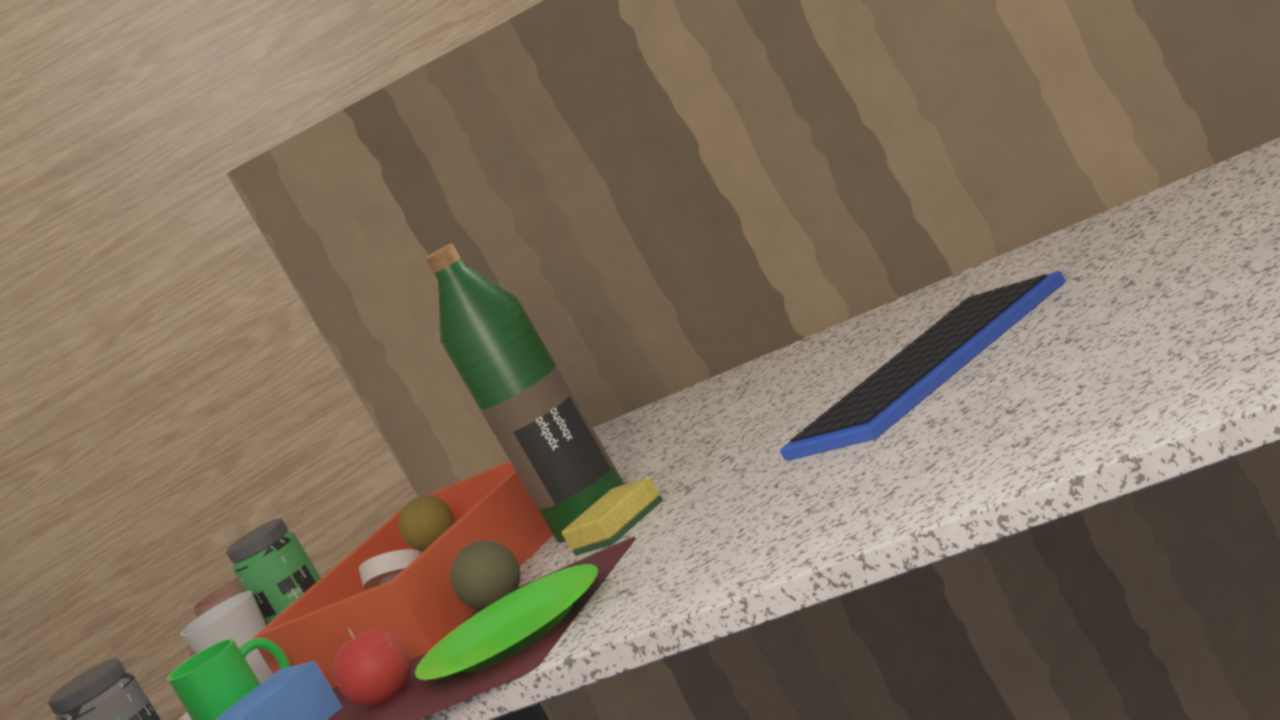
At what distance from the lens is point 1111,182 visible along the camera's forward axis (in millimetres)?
2801

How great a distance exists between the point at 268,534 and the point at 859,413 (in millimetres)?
700

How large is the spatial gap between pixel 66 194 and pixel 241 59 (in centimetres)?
40.1

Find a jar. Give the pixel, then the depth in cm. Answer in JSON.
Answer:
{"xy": [103, 696], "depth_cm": 250.7}

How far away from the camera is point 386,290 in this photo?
3.257 m

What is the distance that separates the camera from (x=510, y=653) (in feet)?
7.877

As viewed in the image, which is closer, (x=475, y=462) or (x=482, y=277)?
(x=482, y=277)

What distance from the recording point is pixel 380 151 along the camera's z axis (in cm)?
318.0

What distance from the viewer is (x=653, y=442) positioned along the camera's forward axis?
294.3 centimetres

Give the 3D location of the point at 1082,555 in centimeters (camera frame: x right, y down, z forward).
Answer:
(48.3, 21.3, 299.1)

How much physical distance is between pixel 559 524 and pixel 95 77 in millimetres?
2443

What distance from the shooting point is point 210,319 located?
4949 mm

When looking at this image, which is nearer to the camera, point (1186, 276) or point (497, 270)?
point (1186, 276)

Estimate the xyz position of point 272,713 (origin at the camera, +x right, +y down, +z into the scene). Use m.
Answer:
(-0.337, 0.324, 2.516)

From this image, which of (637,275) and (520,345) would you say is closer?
(520,345)

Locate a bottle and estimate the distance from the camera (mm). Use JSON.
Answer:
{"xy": [521, 393], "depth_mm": 2677}

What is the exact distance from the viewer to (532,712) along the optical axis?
189.16 inches

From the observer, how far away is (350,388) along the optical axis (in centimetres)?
503.0

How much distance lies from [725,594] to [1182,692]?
3.137 ft
